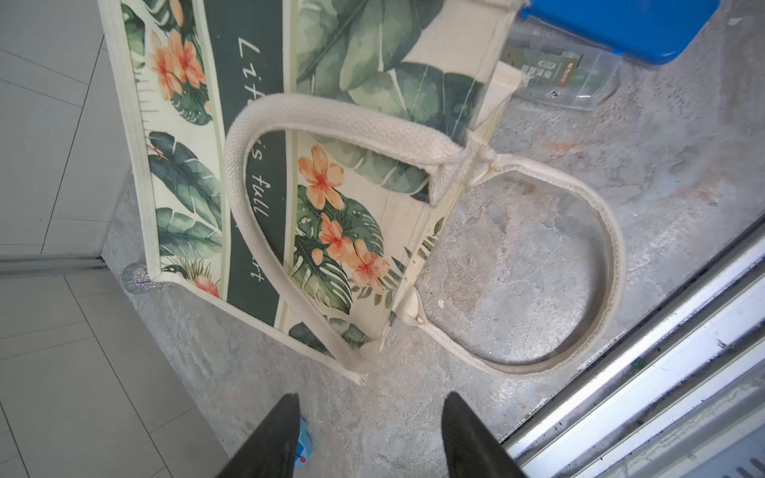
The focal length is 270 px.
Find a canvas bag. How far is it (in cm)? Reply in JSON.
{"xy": [283, 266], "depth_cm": 21.0}
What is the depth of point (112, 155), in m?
0.49
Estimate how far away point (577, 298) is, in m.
0.24
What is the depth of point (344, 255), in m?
0.19
